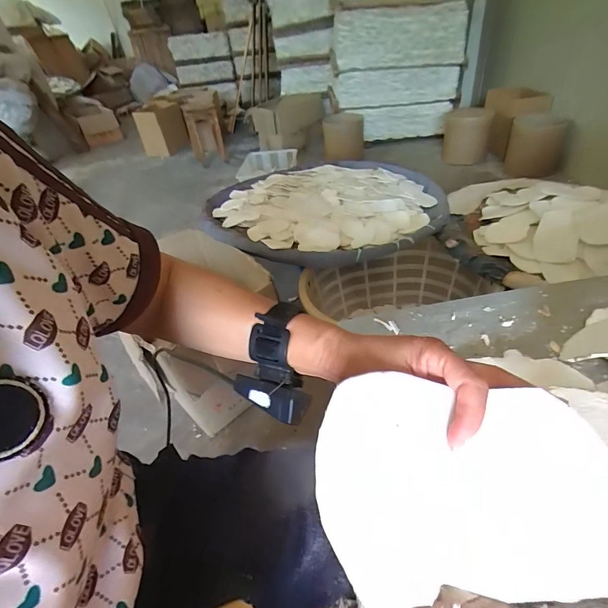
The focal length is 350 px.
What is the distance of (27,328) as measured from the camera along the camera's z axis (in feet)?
0.556

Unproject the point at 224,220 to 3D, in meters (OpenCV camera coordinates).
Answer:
(-0.291, -0.312, 1.339)

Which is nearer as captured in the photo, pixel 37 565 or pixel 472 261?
pixel 37 565

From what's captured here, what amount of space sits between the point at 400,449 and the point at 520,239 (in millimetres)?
980

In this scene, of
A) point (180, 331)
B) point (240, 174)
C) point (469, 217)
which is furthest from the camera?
point (240, 174)

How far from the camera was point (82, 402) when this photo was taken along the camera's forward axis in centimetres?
18.8

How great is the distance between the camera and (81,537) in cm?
18.6

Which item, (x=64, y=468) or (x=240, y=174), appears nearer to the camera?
(x=64, y=468)

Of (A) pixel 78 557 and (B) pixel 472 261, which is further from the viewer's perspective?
(B) pixel 472 261

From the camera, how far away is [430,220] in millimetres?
1148

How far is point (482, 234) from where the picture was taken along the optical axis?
1073 mm

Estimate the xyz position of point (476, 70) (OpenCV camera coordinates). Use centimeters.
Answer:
(114.5, -154.0, 227.0)

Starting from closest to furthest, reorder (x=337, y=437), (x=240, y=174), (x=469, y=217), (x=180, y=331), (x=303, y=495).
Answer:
(x=337, y=437) → (x=180, y=331) → (x=303, y=495) → (x=469, y=217) → (x=240, y=174)

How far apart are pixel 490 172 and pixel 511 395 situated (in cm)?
242.3

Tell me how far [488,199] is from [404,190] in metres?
0.308

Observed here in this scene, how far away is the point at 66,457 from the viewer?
0.186m

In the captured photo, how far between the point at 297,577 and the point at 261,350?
0.241m

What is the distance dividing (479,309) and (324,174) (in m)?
1.265

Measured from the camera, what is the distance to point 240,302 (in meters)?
0.326

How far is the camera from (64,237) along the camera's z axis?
0.232 meters

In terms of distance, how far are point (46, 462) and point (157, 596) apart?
0.785ft

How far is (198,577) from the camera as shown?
0.341 meters

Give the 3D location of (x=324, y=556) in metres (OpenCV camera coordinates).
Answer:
(0.023, 0.266, 0.375)
